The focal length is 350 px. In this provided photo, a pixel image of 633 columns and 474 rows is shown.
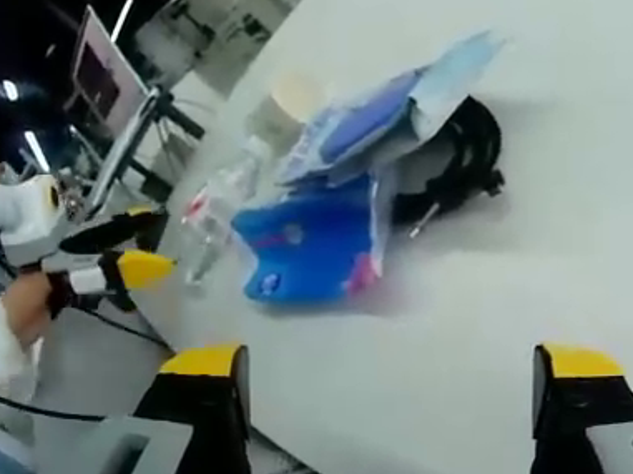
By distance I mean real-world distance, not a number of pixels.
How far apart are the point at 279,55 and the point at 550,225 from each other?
629 millimetres

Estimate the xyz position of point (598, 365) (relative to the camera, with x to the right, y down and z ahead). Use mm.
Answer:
(81, 43, 75)

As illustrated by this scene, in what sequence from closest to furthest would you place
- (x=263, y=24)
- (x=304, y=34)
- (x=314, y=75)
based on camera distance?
(x=314, y=75), (x=304, y=34), (x=263, y=24)

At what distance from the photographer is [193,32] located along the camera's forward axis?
14.086 ft

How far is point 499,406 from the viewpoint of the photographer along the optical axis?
133 mm

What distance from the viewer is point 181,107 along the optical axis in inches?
77.36

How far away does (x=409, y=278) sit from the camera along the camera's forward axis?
0.20 meters

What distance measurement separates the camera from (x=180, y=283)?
439 mm

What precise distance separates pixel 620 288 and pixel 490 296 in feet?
0.22

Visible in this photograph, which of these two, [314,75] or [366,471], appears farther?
[314,75]

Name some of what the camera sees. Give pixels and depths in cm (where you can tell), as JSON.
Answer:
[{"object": "blue packet", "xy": [314, 243], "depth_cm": 24.6}, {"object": "bottle", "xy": [218, 210]}, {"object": "wipes pack", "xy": [381, 110]}]

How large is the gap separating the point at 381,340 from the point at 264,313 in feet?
0.39

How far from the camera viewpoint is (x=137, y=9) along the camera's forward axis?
384.2 centimetres

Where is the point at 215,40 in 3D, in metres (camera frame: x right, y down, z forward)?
(-1.592, -2.729, 4.370)

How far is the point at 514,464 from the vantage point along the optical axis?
114 mm

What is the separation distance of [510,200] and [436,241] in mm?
51

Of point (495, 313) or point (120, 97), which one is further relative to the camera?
point (120, 97)

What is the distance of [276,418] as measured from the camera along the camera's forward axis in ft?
0.74
